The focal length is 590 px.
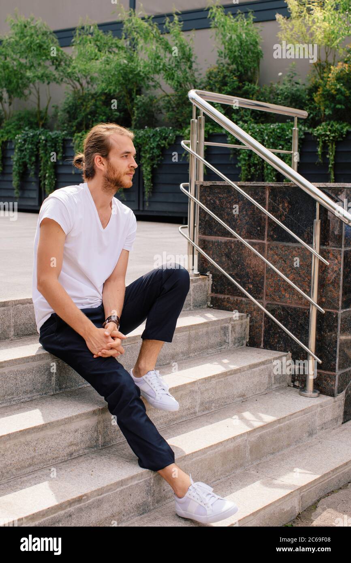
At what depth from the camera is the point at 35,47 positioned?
313 inches

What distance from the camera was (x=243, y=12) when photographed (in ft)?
23.2

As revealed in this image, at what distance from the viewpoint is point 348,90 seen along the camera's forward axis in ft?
19.2

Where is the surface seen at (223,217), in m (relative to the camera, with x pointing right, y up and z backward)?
(0.26, 0.35, -3.26)

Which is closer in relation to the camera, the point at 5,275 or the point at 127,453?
the point at 127,453

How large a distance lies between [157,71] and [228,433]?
18.5 ft

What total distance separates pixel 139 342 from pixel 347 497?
107cm

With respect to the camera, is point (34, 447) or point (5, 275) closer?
point (34, 447)

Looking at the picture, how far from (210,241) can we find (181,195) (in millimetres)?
3641

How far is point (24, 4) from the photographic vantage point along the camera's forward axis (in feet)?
30.3

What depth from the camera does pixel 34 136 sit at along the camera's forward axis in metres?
7.85

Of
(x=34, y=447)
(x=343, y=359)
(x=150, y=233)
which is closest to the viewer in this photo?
(x=34, y=447)

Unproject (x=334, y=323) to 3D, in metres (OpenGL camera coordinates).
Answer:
(0.78, -0.20, -2.89)

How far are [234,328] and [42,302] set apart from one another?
1274mm

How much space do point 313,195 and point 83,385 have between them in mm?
1296

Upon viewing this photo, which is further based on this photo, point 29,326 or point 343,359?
point 343,359

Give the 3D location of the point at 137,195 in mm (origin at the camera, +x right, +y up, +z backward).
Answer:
(-467, 1061, -7285)

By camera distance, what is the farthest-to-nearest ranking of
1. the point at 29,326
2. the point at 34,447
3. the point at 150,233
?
the point at 150,233 > the point at 29,326 > the point at 34,447

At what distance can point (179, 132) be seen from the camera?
6.77 m

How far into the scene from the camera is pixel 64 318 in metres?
2.04

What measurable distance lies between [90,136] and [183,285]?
0.68 metres

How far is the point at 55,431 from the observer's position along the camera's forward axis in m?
1.97

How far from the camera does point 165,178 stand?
23.0ft
